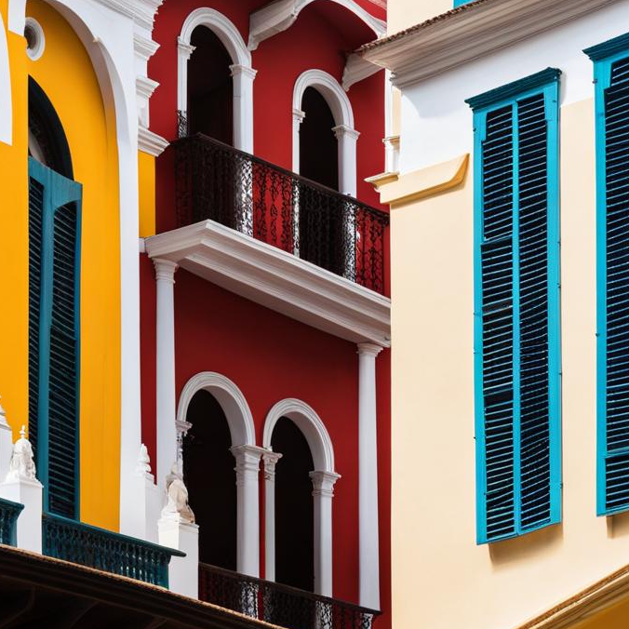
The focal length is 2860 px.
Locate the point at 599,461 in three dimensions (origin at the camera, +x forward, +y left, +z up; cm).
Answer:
(1869, -186, -96)

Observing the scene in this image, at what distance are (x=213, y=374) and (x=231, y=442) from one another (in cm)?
60

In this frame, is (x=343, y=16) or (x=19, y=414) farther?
(x=343, y=16)

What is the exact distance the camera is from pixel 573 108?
773 inches

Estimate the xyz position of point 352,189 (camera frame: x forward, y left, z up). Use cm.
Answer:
(2499, -33, 109)

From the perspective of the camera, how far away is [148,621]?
60.7 feet

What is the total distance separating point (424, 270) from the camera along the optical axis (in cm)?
2027

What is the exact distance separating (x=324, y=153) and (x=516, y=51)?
207 inches

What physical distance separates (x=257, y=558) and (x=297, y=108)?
419cm

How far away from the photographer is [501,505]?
19283 mm

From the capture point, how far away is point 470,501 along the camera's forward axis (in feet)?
64.2

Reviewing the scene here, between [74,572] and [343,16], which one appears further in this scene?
[343,16]

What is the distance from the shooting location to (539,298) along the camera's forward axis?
19414 millimetres

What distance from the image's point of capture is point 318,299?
23.8m

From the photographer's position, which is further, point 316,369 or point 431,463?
point 316,369

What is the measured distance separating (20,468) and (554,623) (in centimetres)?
356

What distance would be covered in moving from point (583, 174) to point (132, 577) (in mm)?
4078

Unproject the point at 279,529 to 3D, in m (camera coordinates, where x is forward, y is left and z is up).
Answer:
(23.76, 0.29, -1.79)

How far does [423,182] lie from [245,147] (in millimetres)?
3763

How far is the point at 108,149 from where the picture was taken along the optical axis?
20.9 m

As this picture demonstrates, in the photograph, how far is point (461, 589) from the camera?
19405mm
